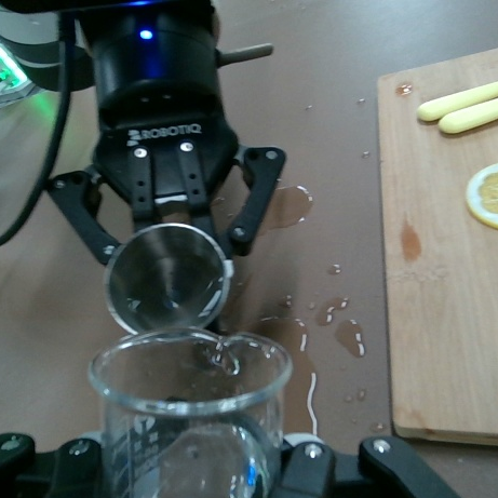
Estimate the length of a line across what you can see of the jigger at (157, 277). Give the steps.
Real size ≈ 5.6 cm
Opposite edges: (104, 282), (230, 272)
Size in the image = √((230 − 104)² + (282 − 272)²) = 126 px
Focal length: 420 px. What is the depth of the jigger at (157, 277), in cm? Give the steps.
Depth = focal length × real size ÷ size in the image = 420 × 5.6 ÷ 126 = 18.7 cm
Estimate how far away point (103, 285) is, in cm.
38.7
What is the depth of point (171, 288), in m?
0.195
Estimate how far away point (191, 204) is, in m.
0.213
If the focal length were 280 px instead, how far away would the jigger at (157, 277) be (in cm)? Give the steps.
Depth = focal length × real size ÷ size in the image = 280 × 5.6 ÷ 126 = 12.4 cm
